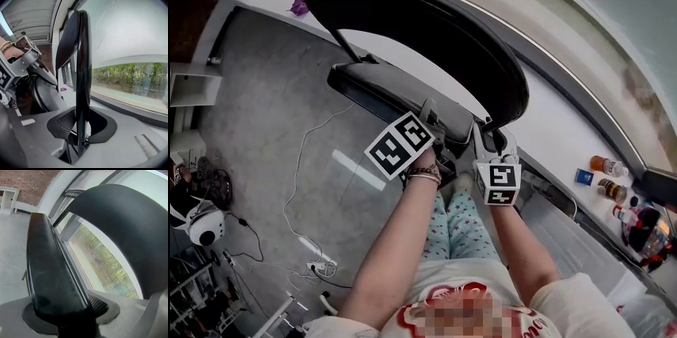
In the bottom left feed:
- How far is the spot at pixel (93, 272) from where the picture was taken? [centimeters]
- The distance between the lens and the spot at pixel (93, 272) is 56.0cm.
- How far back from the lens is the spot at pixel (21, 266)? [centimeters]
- The spot at pixel (21, 266) has a depth from the camera of 45.6cm.
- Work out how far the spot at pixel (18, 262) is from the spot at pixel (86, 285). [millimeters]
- The distance separating the spot at pixel (18, 262) and the spot at pixel (86, 285) is roughly 835mm.
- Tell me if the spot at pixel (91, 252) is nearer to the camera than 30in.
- yes
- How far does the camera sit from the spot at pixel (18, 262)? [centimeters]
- The depth of the spot at pixel (18, 262) is 44.6cm.
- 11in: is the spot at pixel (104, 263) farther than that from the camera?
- yes
